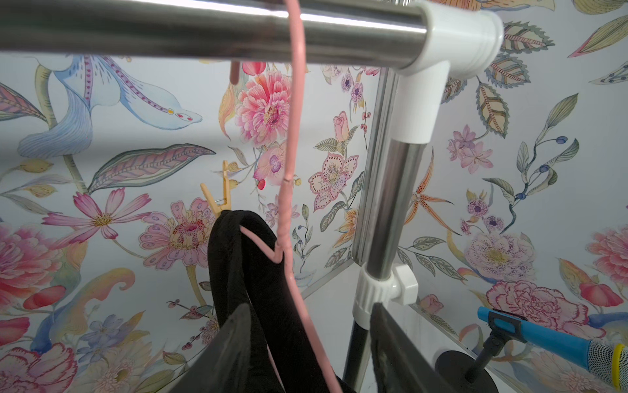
- What is the steel rail at pixel x=204, y=30's position relative to the fingertips, in the tool frame? [centimetres]
= left 3.2, up 9.9, forward 1.7
- Tell me which way, left or right, the TCP should go for the small tan wooden clothespin at pixel x=227, y=188.
= left
- How far forward of the tool tip is the small tan wooden clothespin at pixel x=227, y=188, along the tool axis? [centimetres] Number only.
= 30.0
